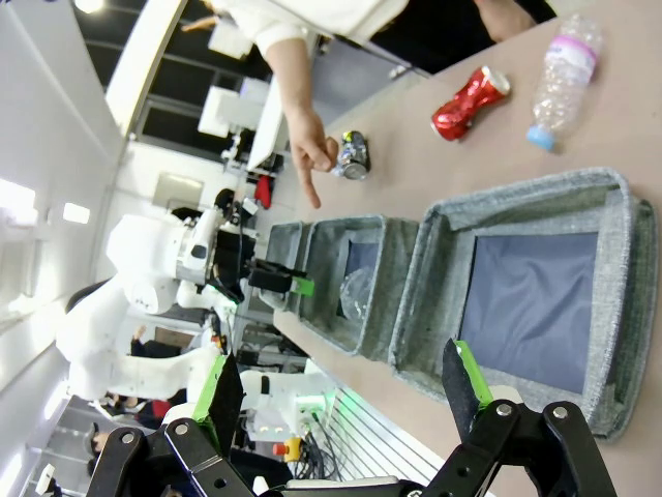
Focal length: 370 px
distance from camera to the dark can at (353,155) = 796 millimetres
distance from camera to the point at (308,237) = 804 millimetres
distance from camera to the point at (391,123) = 741 millimetres
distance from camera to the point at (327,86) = 3778 millimetres
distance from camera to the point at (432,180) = 582 millimetres
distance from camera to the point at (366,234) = 728 millimetres
